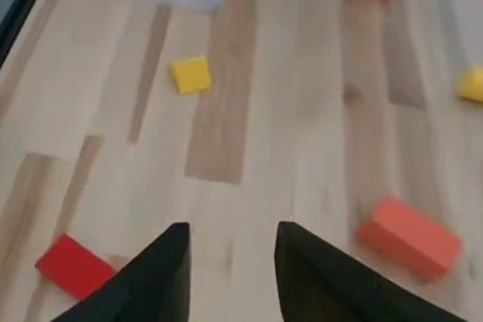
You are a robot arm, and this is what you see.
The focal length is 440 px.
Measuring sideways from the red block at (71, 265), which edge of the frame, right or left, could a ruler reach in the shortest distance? Left
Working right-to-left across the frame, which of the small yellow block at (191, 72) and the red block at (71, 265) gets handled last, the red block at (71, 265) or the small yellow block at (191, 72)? The red block
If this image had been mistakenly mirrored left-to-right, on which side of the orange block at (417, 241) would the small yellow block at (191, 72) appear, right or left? Right
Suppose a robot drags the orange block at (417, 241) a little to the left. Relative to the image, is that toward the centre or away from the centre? Toward the centre
